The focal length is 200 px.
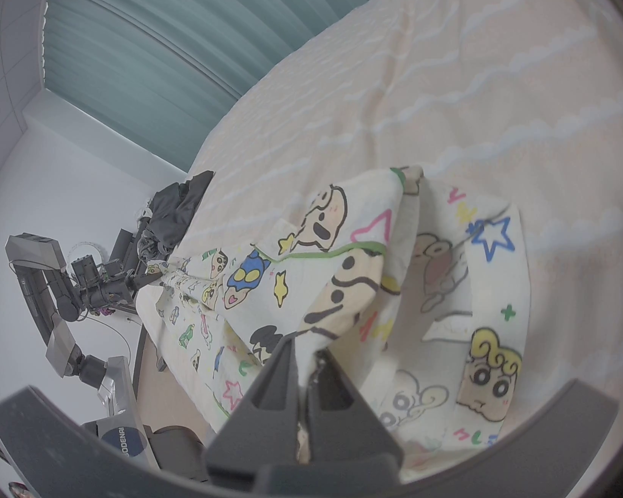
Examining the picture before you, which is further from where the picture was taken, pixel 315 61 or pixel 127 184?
pixel 127 184

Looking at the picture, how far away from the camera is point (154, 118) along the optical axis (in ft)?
4.704

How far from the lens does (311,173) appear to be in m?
0.225

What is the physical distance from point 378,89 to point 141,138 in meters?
2.880

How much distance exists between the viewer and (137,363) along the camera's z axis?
1.874 m

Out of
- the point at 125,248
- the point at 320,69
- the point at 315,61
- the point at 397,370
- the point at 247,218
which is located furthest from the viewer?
the point at 125,248

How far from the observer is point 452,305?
94 mm

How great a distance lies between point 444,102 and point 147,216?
2.886m

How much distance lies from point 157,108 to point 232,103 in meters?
0.862

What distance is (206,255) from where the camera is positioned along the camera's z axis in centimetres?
32.3

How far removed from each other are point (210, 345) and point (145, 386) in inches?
109.29

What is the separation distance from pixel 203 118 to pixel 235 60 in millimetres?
731

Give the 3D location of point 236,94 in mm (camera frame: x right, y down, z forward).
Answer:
(-623, -1311, 1297)

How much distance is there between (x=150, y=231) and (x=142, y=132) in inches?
83.98

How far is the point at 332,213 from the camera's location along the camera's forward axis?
0.093m

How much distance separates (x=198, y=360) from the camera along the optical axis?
0.230 m

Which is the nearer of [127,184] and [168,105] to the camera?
[168,105]

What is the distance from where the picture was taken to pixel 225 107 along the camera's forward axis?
4.688 ft

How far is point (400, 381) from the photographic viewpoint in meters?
0.094

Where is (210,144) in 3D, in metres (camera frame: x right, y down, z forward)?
(-0.585, -0.603, 0.963)

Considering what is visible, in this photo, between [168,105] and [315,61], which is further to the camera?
[168,105]

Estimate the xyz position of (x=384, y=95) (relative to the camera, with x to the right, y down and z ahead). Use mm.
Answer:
(95, -188, 195)

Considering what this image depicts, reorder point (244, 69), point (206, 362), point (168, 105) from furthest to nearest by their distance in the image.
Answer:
point (168, 105)
point (244, 69)
point (206, 362)
